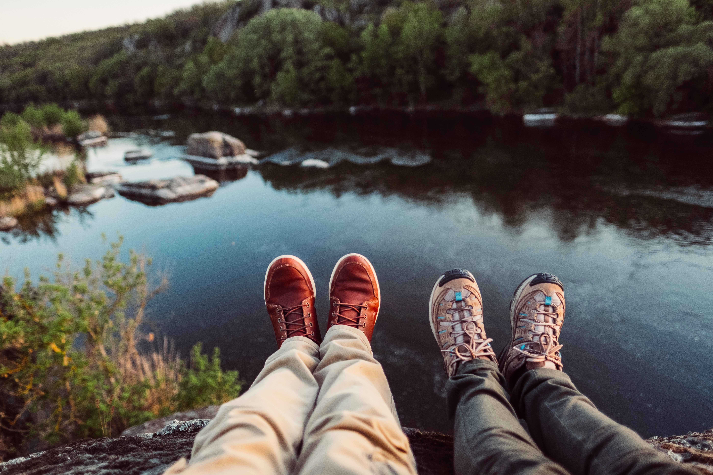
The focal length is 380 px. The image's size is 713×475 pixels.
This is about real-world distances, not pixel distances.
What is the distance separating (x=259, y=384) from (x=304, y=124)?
69.1 feet

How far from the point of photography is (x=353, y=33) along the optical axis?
2962cm

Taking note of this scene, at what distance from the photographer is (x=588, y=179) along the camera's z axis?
9.17m

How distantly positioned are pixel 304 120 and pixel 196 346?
20822mm

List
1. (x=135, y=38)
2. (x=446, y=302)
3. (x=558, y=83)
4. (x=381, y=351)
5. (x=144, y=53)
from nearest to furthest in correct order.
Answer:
(x=446, y=302) < (x=381, y=351) < (x=558, y=83) < (x=144, y=53) < (x=135, y=38)

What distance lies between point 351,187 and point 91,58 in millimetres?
62583

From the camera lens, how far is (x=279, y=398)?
1350 millimetres

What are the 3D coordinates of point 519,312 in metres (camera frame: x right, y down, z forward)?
(1.03, 0.47, 2.40)

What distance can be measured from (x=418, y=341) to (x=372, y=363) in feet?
9.63

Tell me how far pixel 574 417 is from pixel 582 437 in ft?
0.35

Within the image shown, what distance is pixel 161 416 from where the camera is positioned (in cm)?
328

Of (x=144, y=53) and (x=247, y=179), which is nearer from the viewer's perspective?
(x=247, y=179)

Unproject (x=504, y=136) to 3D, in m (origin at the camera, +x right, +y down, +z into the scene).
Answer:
(5.75, -3.92, 14.84)

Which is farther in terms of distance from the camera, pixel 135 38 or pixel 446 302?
pixel 135 38

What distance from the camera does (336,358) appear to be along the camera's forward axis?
173 cm

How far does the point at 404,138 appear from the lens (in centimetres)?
1573

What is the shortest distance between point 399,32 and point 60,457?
29.2 metres

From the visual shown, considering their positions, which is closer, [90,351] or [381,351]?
[90,351]

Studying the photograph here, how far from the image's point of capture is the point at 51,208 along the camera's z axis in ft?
32.6

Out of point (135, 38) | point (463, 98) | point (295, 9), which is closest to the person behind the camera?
point (463, 98)

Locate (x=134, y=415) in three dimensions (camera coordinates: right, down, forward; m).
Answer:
(-1.85, 1.48, 3.18)

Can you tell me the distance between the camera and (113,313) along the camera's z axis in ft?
13.6

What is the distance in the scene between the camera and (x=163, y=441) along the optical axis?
174 centimetres
